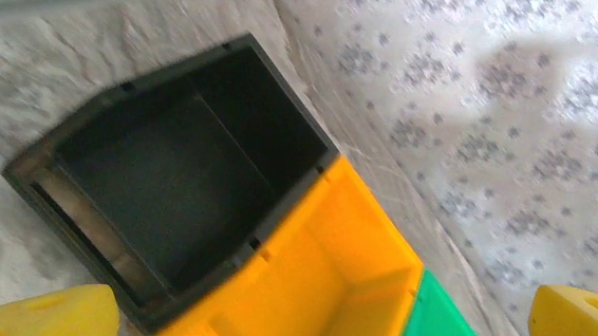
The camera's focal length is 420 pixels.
Measured from the fingertips, the yellow-orange bin @ x=322, y=268 is 11.5 inches away.
